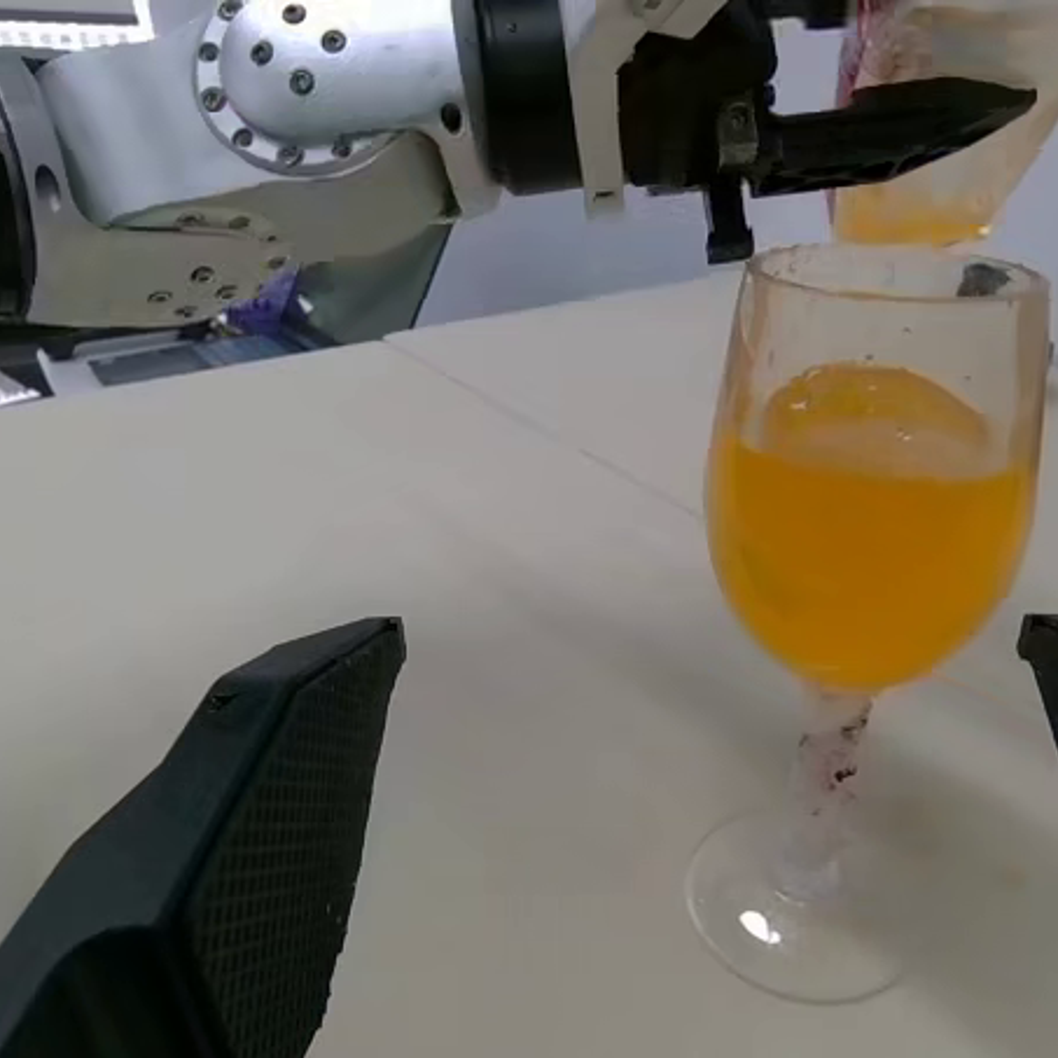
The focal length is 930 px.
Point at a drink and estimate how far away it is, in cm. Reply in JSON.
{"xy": [869, 514], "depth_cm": 18.1}
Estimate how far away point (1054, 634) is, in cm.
9.8
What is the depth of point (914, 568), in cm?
18.5
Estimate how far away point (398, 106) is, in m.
0.222
